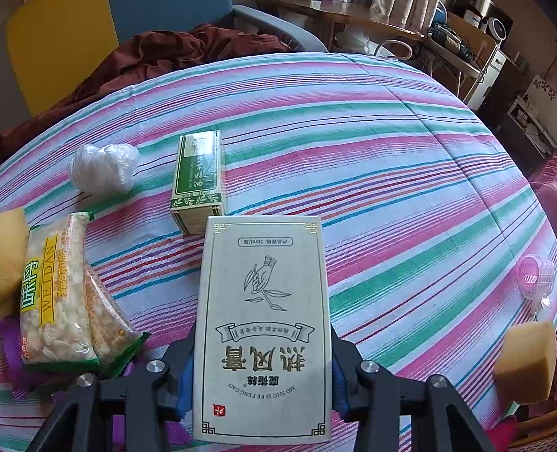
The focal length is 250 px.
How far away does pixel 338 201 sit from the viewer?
0.600ft

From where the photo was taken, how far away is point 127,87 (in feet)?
0.87

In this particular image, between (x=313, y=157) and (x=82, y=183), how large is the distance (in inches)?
7.60

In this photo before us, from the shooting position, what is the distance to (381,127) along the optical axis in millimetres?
241

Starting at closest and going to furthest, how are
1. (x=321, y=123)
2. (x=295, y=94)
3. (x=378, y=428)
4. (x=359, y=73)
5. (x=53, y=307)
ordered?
(x=378, y=428)
(x=53, y=307)
(x=321, y=123)
(x=295, y=94)
(x=359, y=73)

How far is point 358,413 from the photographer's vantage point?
2.24 inches

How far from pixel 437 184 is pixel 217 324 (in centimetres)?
23.5

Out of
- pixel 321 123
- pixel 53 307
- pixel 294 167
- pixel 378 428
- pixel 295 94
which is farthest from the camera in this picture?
pixel 295 94

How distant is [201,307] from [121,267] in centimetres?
9.2

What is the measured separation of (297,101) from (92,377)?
0.28 meters

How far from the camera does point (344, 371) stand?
72 mm

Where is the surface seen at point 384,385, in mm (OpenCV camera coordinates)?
(35, 50, 61)

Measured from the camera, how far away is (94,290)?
0.378ft

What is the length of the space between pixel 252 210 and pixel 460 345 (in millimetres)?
186

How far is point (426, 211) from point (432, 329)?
0.10 m

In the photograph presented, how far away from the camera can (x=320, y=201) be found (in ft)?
0.60

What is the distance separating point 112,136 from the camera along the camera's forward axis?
20.7 centimetres

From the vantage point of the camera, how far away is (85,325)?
0.09 meters

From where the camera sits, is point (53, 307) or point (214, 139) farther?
point (214, 139)

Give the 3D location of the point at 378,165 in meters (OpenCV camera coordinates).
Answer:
(0.092, -0.057, 0.208)

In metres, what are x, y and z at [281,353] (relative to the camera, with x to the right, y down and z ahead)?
(0.001, 0.046, 0.081)

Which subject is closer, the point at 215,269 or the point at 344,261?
the point at 215,269

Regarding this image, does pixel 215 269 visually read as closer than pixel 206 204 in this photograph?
Yes
